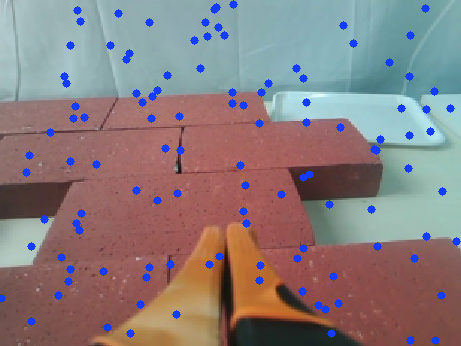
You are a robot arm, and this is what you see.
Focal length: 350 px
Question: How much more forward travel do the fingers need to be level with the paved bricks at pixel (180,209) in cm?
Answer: 20.3 cm

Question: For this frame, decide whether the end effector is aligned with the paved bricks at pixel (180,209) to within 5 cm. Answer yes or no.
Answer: No

